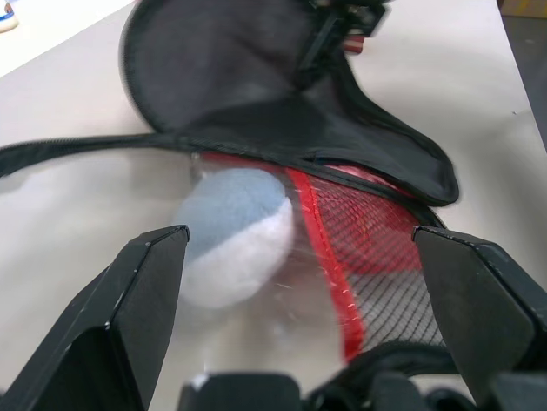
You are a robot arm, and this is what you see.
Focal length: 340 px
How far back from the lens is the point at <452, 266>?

8.3cm

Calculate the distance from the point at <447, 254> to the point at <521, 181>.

23.9cm

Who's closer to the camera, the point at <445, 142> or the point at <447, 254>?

the point at <447, 254>

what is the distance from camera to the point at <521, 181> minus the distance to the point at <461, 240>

18.6cm

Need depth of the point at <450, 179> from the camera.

24.5cm

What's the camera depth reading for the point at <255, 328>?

18.4cm

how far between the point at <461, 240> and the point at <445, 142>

25.4cm

